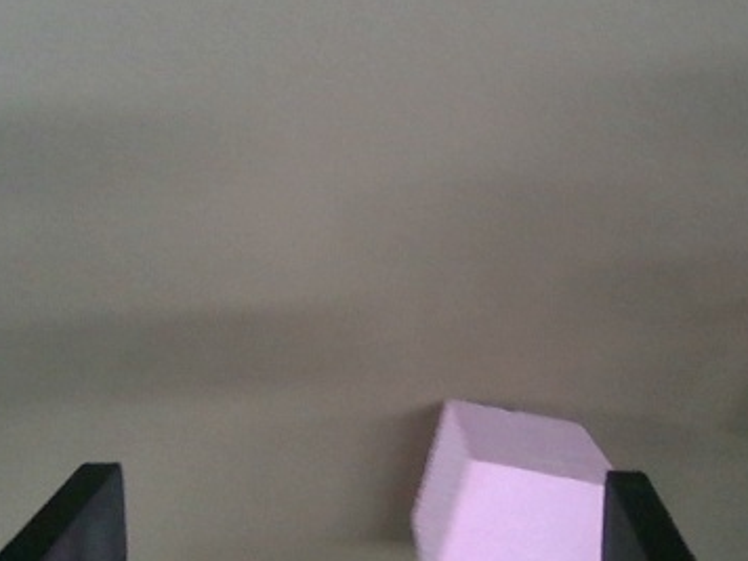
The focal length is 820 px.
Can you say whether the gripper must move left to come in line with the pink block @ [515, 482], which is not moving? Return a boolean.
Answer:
False
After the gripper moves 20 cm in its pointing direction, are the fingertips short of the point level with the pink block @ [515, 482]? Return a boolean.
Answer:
False
